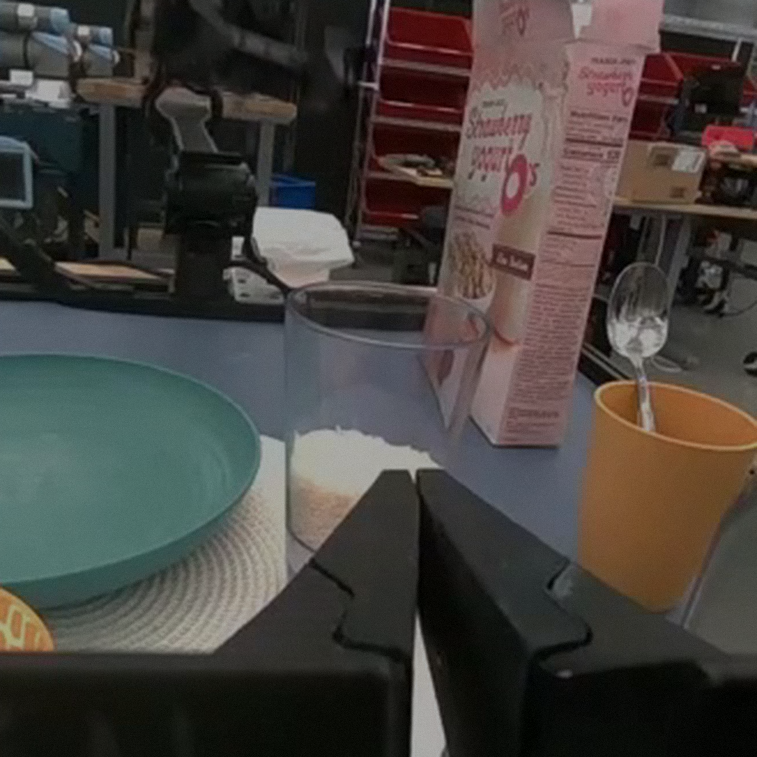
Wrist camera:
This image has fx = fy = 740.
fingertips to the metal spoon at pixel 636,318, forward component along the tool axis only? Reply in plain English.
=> The fingertips would draw level with the metal spoon at pixel 636,318 after a forward move of 0.273 m.
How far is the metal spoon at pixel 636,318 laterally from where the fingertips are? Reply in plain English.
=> Laterally, the metal spoon at pixel 636,318 lies away from the gripper tips by 0.147 m right.
